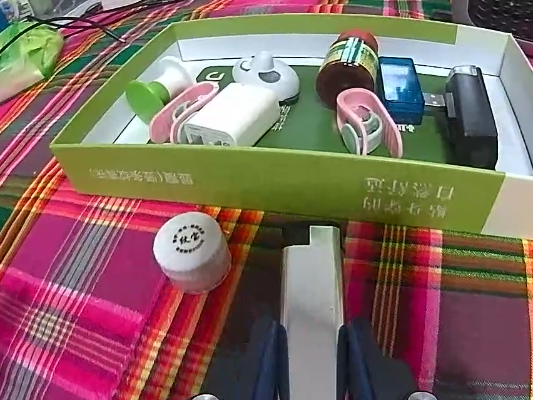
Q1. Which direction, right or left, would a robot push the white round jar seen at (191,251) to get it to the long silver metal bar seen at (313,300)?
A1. Right

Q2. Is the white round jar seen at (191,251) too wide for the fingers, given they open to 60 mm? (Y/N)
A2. N

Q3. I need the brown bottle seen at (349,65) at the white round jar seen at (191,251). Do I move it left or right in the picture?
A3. Left

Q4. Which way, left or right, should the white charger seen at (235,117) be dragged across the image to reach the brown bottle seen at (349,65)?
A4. Right

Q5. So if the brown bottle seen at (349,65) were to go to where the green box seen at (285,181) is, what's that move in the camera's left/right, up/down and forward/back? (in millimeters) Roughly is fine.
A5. 30 mm to the left, 66 mm down and 37 mm back

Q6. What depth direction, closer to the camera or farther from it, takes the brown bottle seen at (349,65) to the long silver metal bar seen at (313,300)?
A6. Closer

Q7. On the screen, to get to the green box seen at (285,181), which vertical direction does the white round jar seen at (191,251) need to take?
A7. Up

